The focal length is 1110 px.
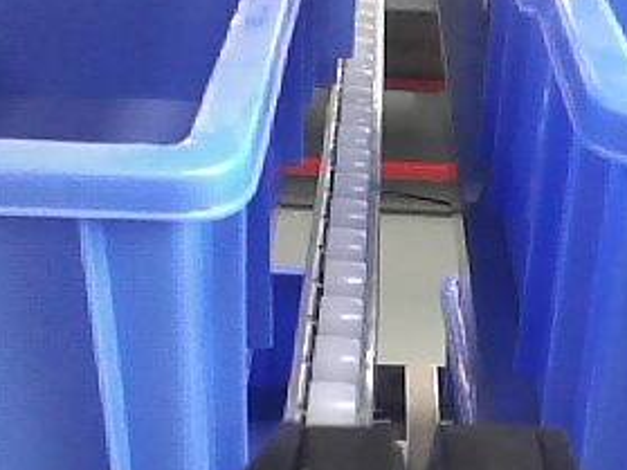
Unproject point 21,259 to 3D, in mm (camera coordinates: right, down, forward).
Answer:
(-78, 7, 305)

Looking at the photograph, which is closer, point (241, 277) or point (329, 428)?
point (329, 428)

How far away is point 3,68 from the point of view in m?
0.72

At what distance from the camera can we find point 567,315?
0.34 m

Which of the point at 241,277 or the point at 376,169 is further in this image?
the point at 376,169

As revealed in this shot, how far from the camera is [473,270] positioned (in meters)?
0.53

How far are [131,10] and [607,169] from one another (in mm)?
465

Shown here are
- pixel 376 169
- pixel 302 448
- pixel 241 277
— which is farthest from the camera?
pixel 376 169

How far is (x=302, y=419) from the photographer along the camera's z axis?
0.46 m

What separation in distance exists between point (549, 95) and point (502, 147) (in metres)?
0.17

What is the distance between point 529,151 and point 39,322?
0.21 m

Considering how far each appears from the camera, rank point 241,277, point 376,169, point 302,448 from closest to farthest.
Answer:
point 302,448
point 241,277
point 376,169

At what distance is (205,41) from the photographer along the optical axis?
0.71 m

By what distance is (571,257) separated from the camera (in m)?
0.33

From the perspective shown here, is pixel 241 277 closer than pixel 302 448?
No

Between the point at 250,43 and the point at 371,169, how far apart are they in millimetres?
293

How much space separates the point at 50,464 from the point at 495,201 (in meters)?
0.30

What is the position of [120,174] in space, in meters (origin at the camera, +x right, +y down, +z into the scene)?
(-0.049, -0.015, 0.288)

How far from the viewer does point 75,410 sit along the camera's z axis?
1.088ft

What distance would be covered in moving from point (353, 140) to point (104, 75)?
167 millimetres

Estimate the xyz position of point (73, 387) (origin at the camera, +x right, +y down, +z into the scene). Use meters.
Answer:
(-0.069, 0.044, 0.327)

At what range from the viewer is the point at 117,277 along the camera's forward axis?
30.9 cm

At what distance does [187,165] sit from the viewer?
29.3 centimetres
